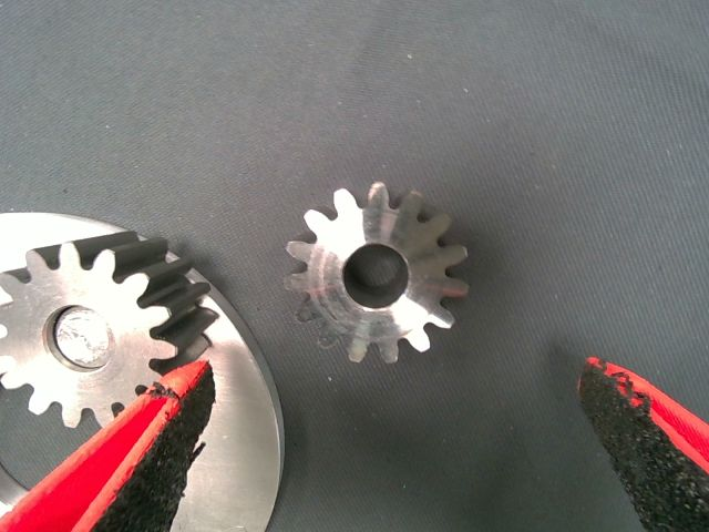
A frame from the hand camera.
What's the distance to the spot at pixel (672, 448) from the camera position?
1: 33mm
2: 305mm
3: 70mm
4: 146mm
3
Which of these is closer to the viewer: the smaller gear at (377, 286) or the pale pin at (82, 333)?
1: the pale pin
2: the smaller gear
1
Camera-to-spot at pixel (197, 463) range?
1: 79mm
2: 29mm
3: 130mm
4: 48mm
3
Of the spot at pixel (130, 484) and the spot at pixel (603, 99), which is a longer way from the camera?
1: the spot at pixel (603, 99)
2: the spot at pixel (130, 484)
1
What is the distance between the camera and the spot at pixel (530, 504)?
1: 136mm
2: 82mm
1
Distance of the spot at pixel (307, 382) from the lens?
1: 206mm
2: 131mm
2
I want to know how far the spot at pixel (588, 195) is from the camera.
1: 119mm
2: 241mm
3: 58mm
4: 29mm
1
